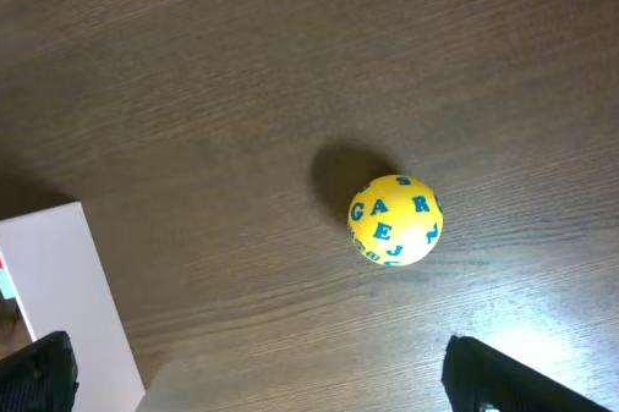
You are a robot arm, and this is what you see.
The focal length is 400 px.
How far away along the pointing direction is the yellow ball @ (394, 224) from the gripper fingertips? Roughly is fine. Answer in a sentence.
Ignoring sideways offset, the yellow ball @ (394, 224) is ahead of the fingertips along the tool axis by 16 centimeters.
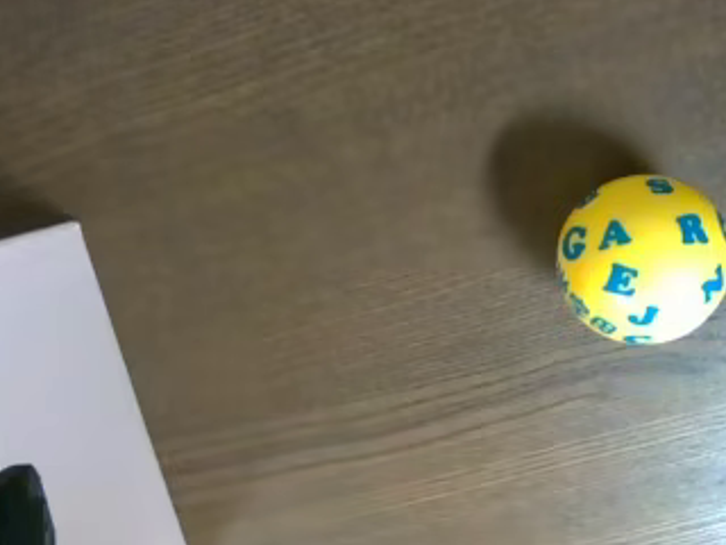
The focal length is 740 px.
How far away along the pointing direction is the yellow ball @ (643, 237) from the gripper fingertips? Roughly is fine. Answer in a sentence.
Ignoring sideways offset, the yellow ball @ (643, 237) is ahead of the fingertips along the tool axis by 17 centimeters.
